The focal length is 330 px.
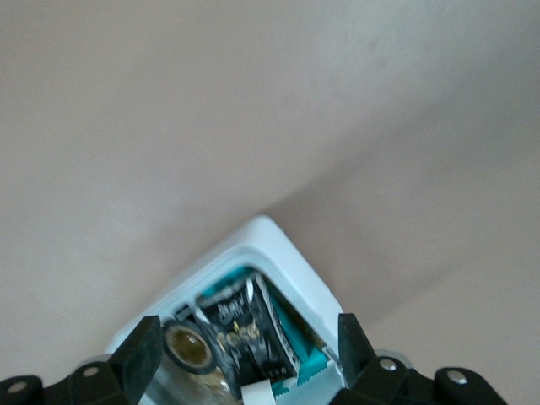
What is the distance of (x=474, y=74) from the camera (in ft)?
0.978

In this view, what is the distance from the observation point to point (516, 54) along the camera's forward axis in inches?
11.53

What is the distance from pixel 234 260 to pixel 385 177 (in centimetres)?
18.2

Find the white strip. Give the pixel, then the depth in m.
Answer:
(263, 391), 0.234 m

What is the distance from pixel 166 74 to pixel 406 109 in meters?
0.233

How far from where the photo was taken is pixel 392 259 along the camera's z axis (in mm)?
339

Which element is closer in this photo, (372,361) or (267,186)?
(372,361)

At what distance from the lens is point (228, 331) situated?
0.231 meters

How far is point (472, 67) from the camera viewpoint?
29.7 cm

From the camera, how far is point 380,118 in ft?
1.021

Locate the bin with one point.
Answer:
(287, 262)

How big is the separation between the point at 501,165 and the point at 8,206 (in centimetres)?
51.7

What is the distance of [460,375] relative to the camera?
96 millimetres

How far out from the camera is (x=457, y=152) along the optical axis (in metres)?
0.313

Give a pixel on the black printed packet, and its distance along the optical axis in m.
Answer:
(240, 330), 0.230 m

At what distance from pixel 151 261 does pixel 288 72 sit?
245 mm

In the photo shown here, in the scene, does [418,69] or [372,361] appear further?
[418,69]

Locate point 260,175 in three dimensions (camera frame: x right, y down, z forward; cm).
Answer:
(-1.2, -2.8, 33.0)

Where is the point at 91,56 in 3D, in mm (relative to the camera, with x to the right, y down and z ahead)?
(-178, -145, 318)
